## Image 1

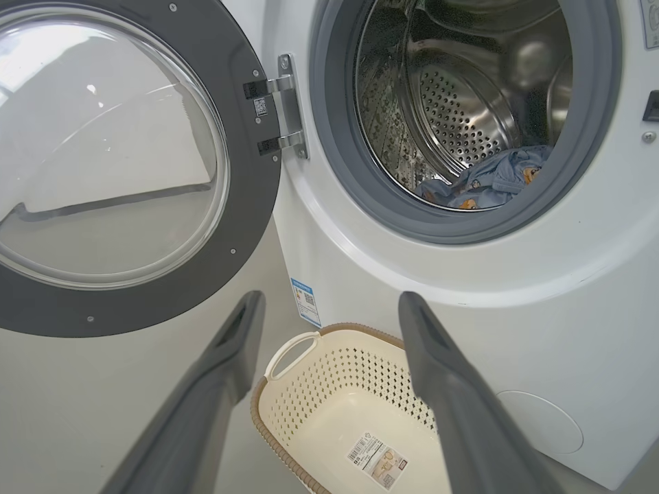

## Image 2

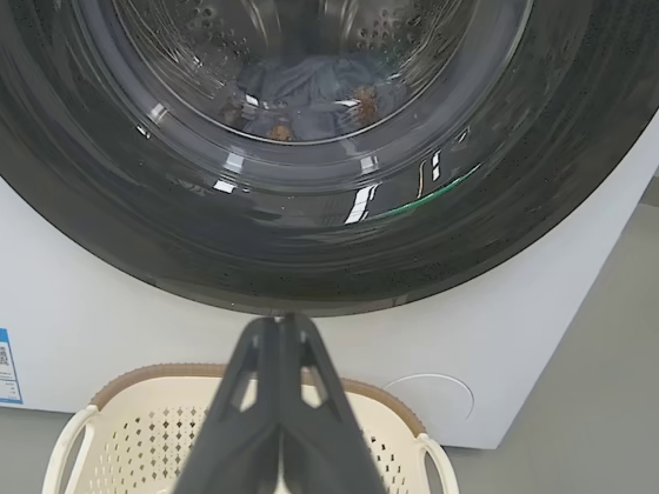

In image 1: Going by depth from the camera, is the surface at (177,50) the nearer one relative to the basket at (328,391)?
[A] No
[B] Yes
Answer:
[B] Yes
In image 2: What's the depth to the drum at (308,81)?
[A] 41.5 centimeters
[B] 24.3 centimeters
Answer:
[A] 41.5 centimeters
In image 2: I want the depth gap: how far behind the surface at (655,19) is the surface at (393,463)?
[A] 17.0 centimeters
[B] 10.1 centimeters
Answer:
[A] 17.0 centimeters
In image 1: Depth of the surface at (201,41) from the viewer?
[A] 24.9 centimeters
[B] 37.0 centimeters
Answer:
[B] 37.0 centimeters
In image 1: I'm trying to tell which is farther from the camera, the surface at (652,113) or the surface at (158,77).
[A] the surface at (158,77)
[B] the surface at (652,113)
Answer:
[A] the surface at (158,77)
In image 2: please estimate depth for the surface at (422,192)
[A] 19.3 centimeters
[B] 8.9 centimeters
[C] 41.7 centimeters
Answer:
[C] 41.7 centimeters
